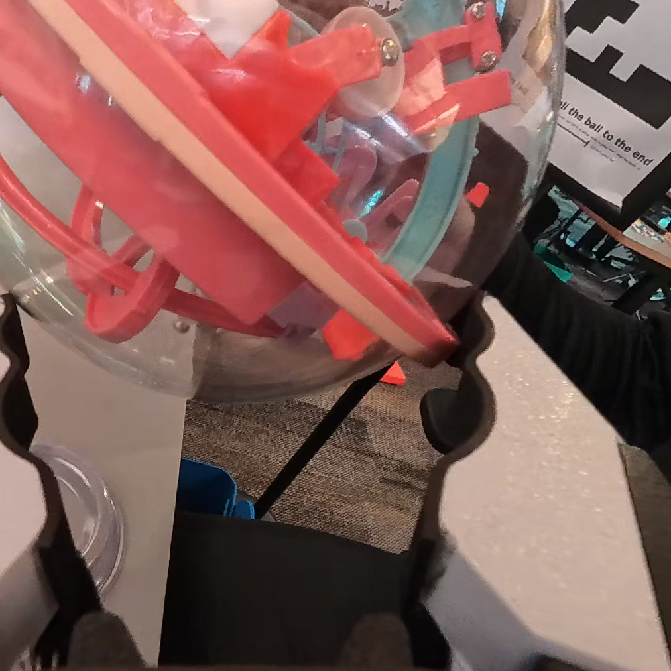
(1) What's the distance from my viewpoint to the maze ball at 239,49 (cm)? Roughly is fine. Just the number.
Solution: 8
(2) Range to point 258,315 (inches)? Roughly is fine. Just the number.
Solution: 4
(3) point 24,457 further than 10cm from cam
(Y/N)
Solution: N
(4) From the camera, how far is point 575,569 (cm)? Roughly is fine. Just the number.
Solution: 7
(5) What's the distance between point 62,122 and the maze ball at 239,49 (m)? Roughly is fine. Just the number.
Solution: 0.03
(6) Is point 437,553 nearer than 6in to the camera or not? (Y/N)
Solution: Y
